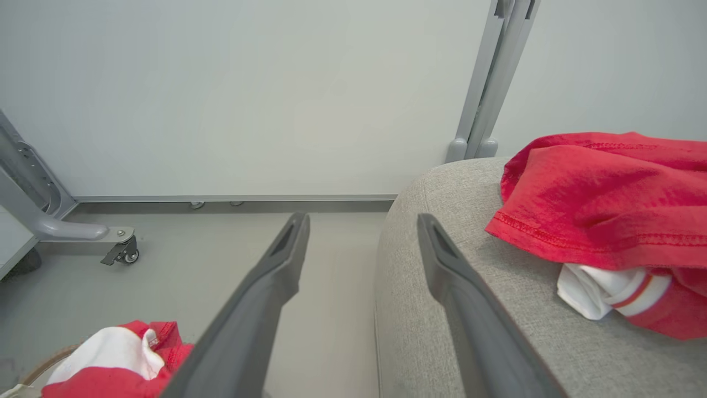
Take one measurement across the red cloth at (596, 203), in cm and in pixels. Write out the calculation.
Real span ≈ 12.8 cm
Edges: (596, 132), (596, 318)
Apparent span = 318 - 132 = 186 px
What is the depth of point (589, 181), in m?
0.164
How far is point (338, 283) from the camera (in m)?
0.577
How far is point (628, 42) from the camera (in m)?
0.462
